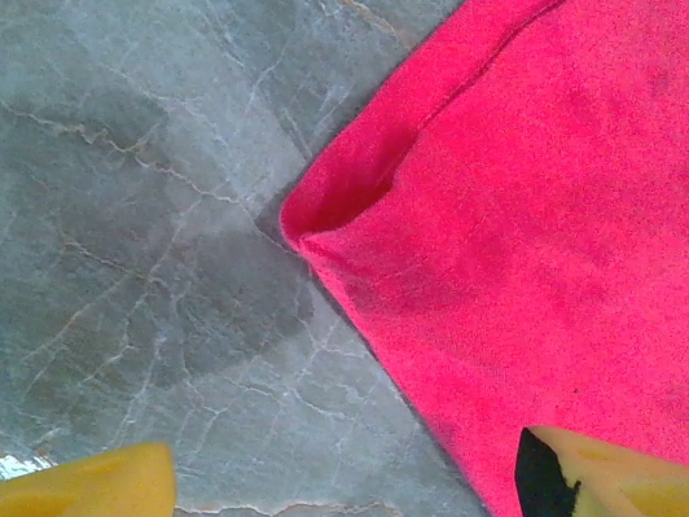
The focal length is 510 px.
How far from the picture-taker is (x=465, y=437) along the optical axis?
0.521ft

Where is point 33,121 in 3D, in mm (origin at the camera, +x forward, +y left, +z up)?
(95, 59, 26)

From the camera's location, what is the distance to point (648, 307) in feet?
0.61

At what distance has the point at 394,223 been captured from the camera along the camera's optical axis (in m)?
0.13

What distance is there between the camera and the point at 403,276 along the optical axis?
0.446ft

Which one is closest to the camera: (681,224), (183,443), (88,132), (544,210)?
(88,132)

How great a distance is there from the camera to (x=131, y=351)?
11.2cm

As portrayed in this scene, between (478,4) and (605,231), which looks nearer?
(478,4)

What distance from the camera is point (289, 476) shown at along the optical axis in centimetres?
13.6

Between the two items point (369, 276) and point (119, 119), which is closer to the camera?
point (119, 119)

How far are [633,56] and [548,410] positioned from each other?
0.382 ft

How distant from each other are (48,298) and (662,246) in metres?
0.19

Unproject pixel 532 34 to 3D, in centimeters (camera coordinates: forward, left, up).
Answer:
(14.0, -5.1, 6.1)

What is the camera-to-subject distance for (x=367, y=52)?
122mm

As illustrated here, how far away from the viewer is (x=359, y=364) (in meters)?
0.14

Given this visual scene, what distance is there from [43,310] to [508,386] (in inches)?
5.15

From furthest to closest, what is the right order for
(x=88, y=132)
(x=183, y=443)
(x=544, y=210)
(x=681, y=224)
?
(x=681, y=224)
(x=544, y=210)
(x=183, y=443)
(x=88, y=132)

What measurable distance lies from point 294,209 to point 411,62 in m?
0.05

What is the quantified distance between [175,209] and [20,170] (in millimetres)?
30

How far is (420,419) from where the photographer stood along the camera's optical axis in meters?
0.15

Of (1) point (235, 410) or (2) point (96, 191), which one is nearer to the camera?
(2) point (96, 191)

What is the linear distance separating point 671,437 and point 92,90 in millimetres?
242

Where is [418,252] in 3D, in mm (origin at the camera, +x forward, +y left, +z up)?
(136, -20, 2)
